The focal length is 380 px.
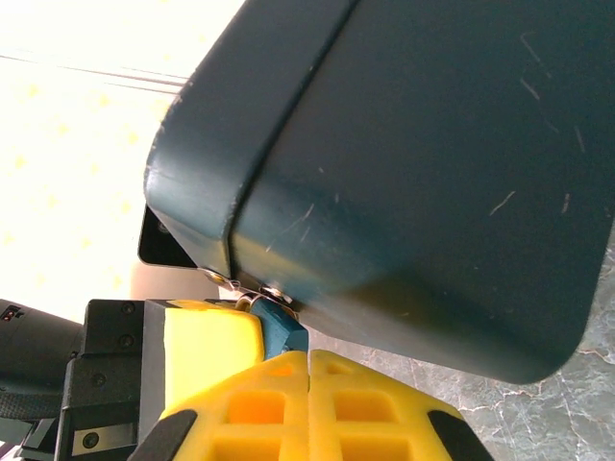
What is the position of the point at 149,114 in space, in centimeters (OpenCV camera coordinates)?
(-33.2, -23.1, 76.6)

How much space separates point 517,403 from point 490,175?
13.5 centimetres

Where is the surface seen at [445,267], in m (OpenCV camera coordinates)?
(0.021, 0.006, 0.059)

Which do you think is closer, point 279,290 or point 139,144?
point 279,290

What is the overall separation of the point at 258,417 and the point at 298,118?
57mm

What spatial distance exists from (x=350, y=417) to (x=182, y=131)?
0.199 feet

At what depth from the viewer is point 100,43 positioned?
67.4cm

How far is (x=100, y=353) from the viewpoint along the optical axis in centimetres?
16.0

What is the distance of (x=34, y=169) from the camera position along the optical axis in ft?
2.25

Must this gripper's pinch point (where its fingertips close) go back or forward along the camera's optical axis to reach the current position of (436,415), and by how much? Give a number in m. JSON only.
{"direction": "back", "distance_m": 0.031}

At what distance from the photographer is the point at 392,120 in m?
0.06

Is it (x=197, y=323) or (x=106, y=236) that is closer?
(x=197, y=323)

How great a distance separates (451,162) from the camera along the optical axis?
61 millimetres

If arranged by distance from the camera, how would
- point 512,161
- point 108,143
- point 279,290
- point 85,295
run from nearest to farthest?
point 512,161, point 279,290, point 85,295, point 108,143

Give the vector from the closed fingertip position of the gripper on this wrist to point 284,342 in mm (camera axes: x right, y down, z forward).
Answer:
(-8, 0, 21)

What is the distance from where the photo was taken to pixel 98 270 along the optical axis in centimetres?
68.6

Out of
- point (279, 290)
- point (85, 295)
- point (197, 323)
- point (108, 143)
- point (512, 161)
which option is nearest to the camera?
point (512, 161)

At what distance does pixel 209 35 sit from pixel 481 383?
0.68 m

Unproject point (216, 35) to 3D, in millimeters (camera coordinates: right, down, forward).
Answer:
(-165, -335, 649)

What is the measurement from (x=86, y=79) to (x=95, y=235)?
310 millimetres

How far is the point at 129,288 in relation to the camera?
69.5cm

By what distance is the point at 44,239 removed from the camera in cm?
67.0

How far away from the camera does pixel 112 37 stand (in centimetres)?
66.0

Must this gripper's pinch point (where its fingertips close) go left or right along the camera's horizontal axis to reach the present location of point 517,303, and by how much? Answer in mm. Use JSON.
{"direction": "right", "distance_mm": 32}

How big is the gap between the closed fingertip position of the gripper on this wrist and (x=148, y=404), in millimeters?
85

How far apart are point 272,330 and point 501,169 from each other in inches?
3.25

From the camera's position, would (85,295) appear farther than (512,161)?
Yes
